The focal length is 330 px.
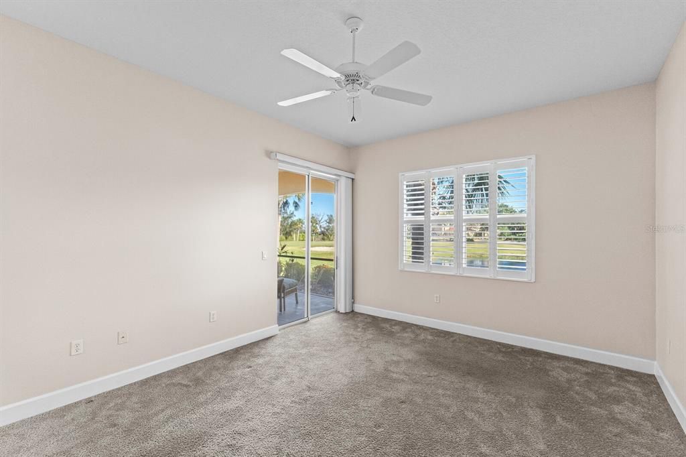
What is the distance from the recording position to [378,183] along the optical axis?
5230 mm

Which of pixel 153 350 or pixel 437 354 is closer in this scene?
pixel 153 350

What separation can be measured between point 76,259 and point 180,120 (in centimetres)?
155

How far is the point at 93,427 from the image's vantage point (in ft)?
7.36

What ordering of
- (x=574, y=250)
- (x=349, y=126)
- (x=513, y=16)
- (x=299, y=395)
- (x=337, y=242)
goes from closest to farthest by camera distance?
(x=513, y=16) → (x=299, y=395) → (x=574, y=250) → (x=349, y=126) → (x=337, y=242)

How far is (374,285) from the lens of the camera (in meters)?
5.25

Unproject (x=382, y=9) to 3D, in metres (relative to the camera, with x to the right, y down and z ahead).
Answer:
(0.26, -1.41, 2.15)

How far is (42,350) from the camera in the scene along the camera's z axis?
2416 mm

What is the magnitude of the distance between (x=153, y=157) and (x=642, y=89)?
465 cm

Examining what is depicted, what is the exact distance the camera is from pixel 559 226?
363 cm

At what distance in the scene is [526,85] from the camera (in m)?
3.23

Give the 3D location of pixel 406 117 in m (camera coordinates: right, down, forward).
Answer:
(0.78, -1.37, 4.12)

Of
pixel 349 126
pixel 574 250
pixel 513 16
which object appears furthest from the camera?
pixel 349 126

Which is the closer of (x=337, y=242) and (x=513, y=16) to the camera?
(x=513, y=16)

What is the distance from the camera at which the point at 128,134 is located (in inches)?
114

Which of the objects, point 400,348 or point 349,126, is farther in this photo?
point 349,126

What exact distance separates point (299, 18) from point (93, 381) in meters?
3.15

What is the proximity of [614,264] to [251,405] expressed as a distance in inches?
143

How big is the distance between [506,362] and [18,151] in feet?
14.7

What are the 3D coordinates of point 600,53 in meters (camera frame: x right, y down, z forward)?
(2.04, -1.39, 2.65)

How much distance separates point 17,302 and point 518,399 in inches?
148

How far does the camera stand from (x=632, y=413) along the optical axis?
2449 millimetres

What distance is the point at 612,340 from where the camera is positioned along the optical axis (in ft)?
10.9
